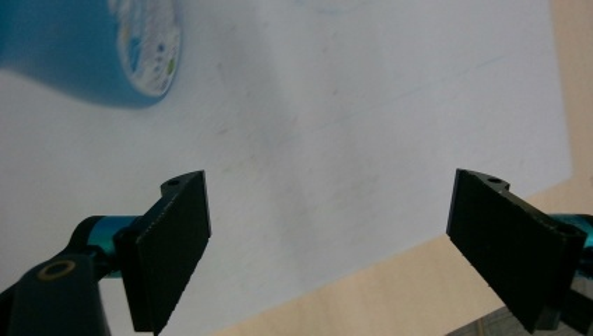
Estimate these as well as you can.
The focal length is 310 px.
Prompt: I'd like the distance from the camera to the surface at (346, 304). No need to be exact. Tell me briefly.
Response: Depth: 0.25 m.

Prompt: What's the distance to the surface at (386, 69) from the camera position? No need to be exact. Tell me briefly.
Response: Depth: 0.23 m.

Prompt: Find the distance between the surface at (346, 304) and the surface at (265, 244). No need to be exact. Tell me briefly.
Response: Roughly 0.09 m in a straight line.

Prompt: closest to cam between the surface at (265, 244) and the surface at (186, 249)? Answer in a sentence.
Response: That's the surface at (186, 249).

Prompt: At what distance from the camera does the surface at (144, 67) appear? No need to be exact. Tell me briefly.
Response: About 0.20 m.

Prompt: How far is the surface at (284, 128) from me, looking through this camera? No need to be exact. Tell me briefly.
Response: 0.22 m from the camera.

Prompt: Estimate the camera's range to the surface at (171, 76). No need to be exact. Tell me briefly.
Response: 0.20 m or so.

Prompt: what's the real distance the surface at (186, 249) to the surface at (144, 67)
No need to be exact. Tell me briefly.
Response: Roughly 0.16 m.

